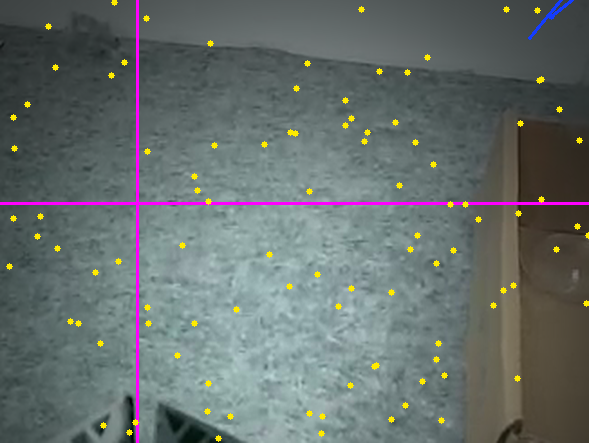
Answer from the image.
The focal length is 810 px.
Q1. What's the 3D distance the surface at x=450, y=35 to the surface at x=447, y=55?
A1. 0.4 inches

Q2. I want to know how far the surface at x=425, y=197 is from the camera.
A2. 14.5 inches

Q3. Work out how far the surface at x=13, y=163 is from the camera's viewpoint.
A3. 14.7 inches

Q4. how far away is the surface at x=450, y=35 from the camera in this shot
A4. 17.9 inches

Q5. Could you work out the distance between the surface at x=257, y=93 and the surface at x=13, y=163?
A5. 5.2 inches

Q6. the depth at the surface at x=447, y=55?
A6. 18.2 inches

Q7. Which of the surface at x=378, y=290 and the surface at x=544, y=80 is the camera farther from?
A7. the surface at x=544, y=80

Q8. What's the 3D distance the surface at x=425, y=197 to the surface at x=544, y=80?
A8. 5.3 inches

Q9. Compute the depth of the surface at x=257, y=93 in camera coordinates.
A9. 17.0 inches

